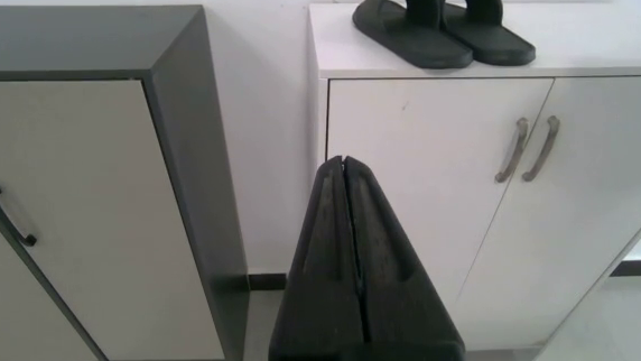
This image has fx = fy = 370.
[request] Which is further off, the point at column 341, row 125 or the point at column 40, row 235?
[reply] the point at column 40, row 235
[request] Please compute the straight-line distance between the point at column 92, row 216 and the point at column 467, row 237. Measure in cm.
[reply] approximately 51.3 cm
[request] Which one is closer up, the point at column 180, row 26 or the point at column 467, row 237?
[reply] the point at column 180, row 26
[request] Camera-to-point at column 467, row 90 range (cm)?
[reply] approximately 39.6 cm
